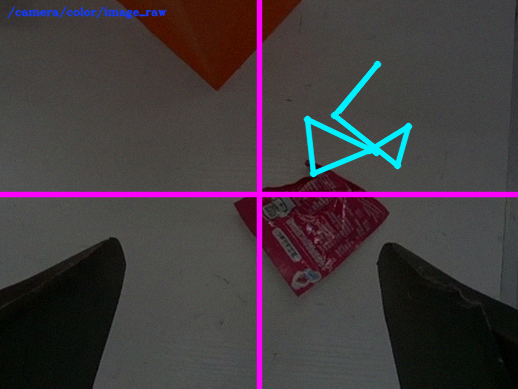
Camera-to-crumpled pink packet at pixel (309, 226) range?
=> 38.7 centimetres.
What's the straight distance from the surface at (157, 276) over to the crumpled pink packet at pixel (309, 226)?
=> 13.4 centimetres.
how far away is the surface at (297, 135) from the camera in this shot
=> 41.3 centimetres.
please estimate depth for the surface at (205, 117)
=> 41.8 centimetres.
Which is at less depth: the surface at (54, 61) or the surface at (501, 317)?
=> The surface at (501, 317).
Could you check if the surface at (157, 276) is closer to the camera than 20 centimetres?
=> No.
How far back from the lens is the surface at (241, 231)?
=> 40.6 centimetres.
